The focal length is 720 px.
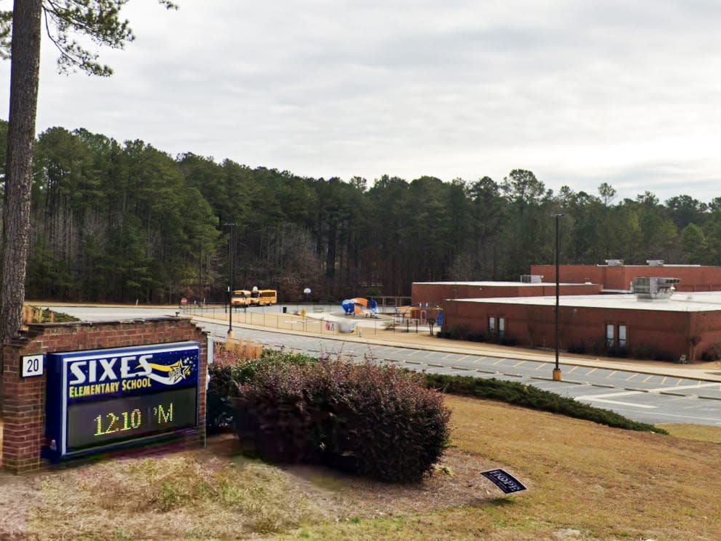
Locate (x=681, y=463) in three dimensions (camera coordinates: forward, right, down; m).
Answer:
(17.39, 7.67, 4.60)

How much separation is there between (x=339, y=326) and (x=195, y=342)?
52.7 meters

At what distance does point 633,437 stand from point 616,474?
6853 mm

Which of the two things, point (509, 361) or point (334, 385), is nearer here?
point (334, 385)

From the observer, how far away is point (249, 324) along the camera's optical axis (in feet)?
231

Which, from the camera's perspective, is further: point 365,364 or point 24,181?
point 24,181

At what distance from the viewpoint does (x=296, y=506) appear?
10.6m

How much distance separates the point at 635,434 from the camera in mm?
21865

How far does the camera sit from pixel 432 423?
1304 cm

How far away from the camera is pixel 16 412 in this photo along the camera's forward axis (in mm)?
10931

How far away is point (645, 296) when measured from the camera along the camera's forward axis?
219 feet

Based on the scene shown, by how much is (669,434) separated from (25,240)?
19.8m

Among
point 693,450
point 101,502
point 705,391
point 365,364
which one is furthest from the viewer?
point 705,391

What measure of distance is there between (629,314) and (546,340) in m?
7.05

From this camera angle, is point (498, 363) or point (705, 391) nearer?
point (705, 391)

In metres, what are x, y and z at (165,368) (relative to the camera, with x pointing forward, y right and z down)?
(12.96, -3.56, 1.78)

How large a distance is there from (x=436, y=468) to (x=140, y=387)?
18.7 ft

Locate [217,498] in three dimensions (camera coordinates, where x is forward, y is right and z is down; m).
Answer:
(10.32, -2.07, 3.30)

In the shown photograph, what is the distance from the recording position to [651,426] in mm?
23780

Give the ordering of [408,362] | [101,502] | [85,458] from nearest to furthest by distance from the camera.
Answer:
[101,502], [85,458], [408,362]

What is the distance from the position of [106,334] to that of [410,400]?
5.50m

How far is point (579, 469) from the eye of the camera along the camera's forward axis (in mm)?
15073

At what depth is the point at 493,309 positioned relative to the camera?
62927 mm
